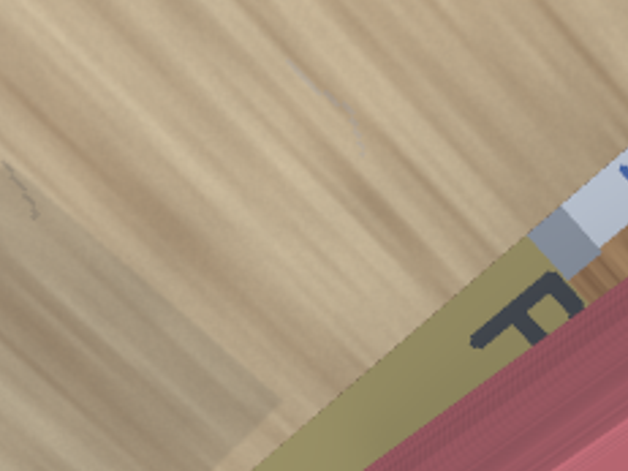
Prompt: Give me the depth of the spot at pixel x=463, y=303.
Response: 14.3 cm.

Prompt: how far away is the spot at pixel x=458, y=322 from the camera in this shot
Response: 14.4 cm.

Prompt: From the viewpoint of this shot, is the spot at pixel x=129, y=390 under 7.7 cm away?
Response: No.

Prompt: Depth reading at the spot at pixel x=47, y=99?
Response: 13.9 cm.

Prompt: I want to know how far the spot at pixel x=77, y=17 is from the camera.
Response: 13.6 cm.

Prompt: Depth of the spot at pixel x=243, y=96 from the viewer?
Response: 13.8 cm.

